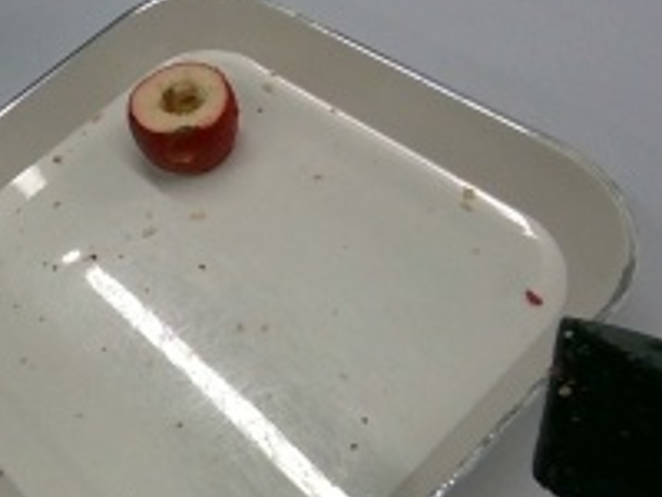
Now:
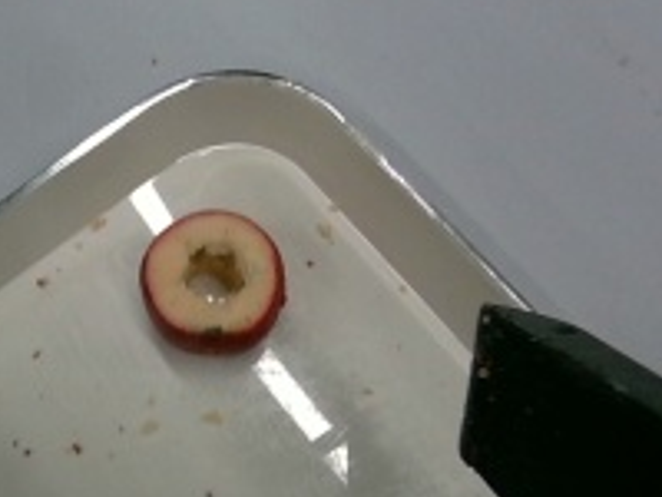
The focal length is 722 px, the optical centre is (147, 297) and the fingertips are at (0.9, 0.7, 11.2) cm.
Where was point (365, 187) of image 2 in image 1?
[295, 47]
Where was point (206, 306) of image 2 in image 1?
[177, 116]
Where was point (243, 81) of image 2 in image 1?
out of view
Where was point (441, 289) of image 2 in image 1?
[363, 102]
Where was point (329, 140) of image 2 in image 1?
[262, 20]
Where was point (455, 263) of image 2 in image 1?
[372, 76]
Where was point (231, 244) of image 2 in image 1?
[191, 80]
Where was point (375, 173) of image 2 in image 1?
[303, 32]
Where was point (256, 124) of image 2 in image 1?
[211, 29]
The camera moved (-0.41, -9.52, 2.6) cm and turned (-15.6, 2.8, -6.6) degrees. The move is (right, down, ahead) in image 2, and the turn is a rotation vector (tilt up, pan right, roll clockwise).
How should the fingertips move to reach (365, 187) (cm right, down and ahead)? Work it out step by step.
Match in image 1: (295, 47)
Lens distortion: small
Corrected for the turn = (295, 47) rotated by (15.6, -2.8, 6.6) degrees = (321, -177)
Parallax in y = -177 - 187 = -364 px
Pixels from centre = -177 - 297 = -474 px
Depth = (focal length * move down - pixels from centre * move ahead) / parallax = (722 * (-9.52) - (-474) * 2.6) / (-364) = (-6873.44 - (-1232.4)) / (-364) = -5641.04 / (-364) = 15.5 cm
Right of the camera = (x - centre x) * depth / focal length = (365 - 147) * 15.5 / 722 = 4.7 cm
Down from the camera = (y - centre y) * depth / focal length = (187 - 297) * 15.5 / 722 = -2.4 cm
From the fingertips = (right, down, depth) - fingertips = (4.7, -2.4, 15.5) - (0.9, 0.7, 11.2) = (3.8, -3.1, 4.3) cm
Between the fingers? no
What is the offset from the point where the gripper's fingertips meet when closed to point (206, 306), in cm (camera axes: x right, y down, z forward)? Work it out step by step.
Match in image 1: (177, 116)
Lens distortion: small
Corrected for the turn = (177, 116) rotated by (15.6, -2.8, 6.6) degrees = (178, -110)
Parallax in y = -110 - 306 = -416 px
Pixels from centre = -110 - 297 = -407 px
Depth = (focal length * move down - pixels from centre * move ahead) / parallax = (722 * (-9.52) - (-407) * 2.6) / (-416) = (-6873.44 - (-1058.2)) / (-416) = -5815.24 / (-416) = 14.0 cm
Right of the camera = (x - centre x) * depth / focal length = (206 - 147) * 14.0 / 722 = 1.1 cm
Down from the camera = (y - centre y) * depth / focal length = (306 - 297) * 14.0 / 722 = 0.2 cm
From the fingertips = (right, down, depth) - fingertips = (1.1, 0.2, 14.0) - (0.9, 0.7, 11.2) = (0.2, -0.5, 2.8) cm
Between the fingers? no
